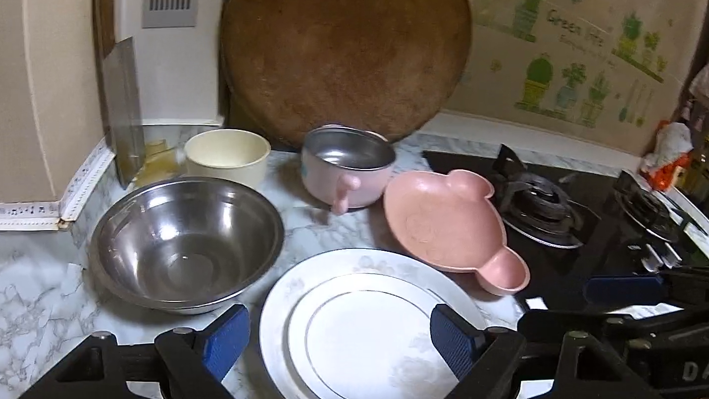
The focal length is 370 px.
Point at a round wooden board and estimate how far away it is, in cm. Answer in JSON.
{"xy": [348, 24], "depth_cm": 46.6}
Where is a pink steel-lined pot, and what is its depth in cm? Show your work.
Position in the image: (359, 174)
Edges: (301, 161), (388, 180)
Size in pixels = √((388 - 301)² + (180 - 161)²) = 89 px
Physical size ≈ 11.1 cm
Depth = focal length × physical size / size in pixels = 370 × 11.1 / 89 = 46.1 cm
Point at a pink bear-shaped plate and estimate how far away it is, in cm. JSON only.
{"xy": [444, 219], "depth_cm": 49.7}
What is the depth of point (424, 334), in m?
0.324
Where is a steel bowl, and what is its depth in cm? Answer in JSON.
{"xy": [180, 246], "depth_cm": 38.1}
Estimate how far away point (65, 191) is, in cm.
31.0
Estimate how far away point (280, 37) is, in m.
0.458
